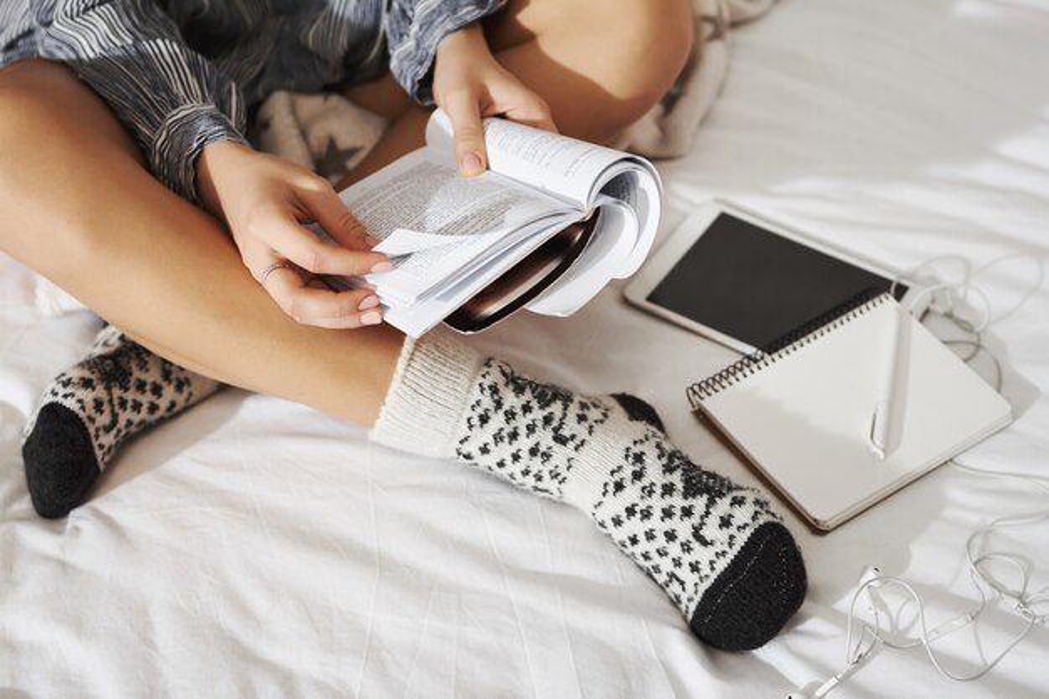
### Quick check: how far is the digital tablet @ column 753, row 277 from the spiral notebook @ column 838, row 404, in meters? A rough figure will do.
0.14 m

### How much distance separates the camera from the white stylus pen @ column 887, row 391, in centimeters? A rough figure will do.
103 cm

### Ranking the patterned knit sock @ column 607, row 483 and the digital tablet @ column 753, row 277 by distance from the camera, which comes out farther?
the digital tablet

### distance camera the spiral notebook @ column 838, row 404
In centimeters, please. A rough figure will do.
104 cm

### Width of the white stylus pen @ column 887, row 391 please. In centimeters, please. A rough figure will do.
1 cm

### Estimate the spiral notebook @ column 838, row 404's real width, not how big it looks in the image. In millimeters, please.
136 mm

